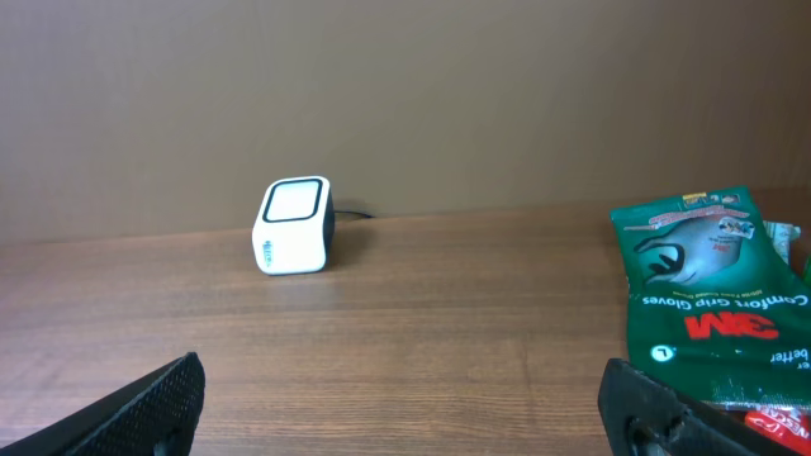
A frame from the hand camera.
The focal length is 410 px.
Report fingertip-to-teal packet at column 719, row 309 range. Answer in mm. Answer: Roughly 368 millimetres
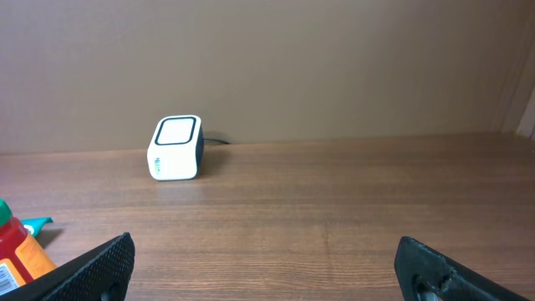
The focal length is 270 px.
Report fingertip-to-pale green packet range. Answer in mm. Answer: Roughly 432 millimetres
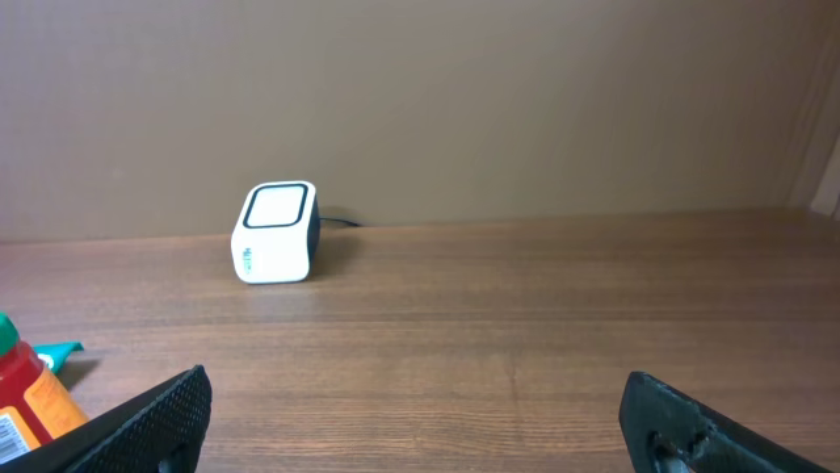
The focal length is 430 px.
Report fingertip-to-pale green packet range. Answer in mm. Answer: Roughly 432 millimetres
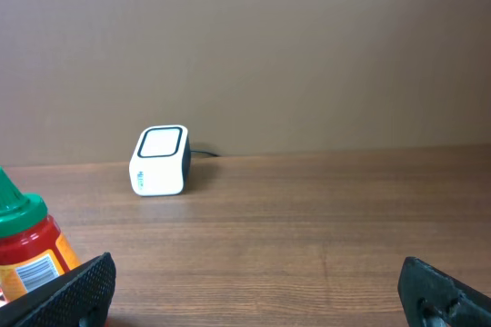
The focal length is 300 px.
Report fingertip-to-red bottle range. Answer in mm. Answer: Roughly 198 millimetres
